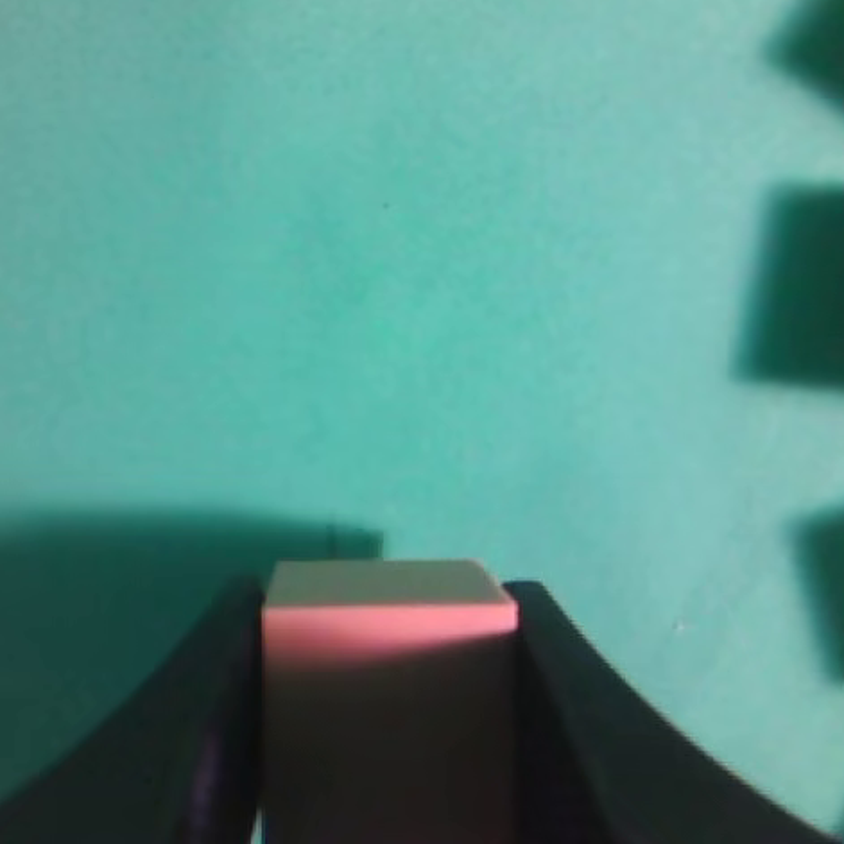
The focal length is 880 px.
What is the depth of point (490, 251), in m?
0.135
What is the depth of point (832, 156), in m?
0.132
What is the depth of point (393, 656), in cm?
10.1
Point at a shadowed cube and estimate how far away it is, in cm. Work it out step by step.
Position in the image: (389, 656)
Edges: (266, 702), (511, 702)
Size in the image = 511 - 266 = 245 px
True size ~ 2.8 cm
Depth = focal length * true size / size in the image = 880 * 2.8 / 245 = 10.1 cm
